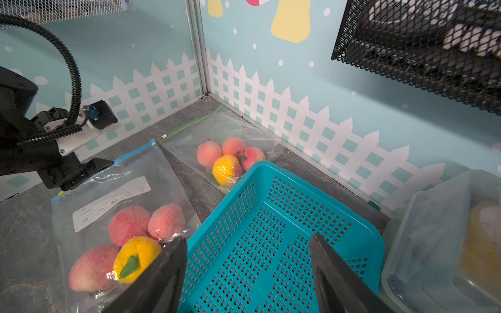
(1) fingertips to the peach located at [129, 222] under 0.63 meters?
A: No B: Yes
Solution: B
(2) How far across, left or right, is the teal basket located at [249, 265] from the jaws (m)?
Solution: right: 0.004 meters
(3) By how much should the gripper move forward to bring its tips level with the teal basket located at [249, 265]?
A: 0.038 meters B: 0.062 meters C: 0.100 meters D: 0.161 meters
Solution: D
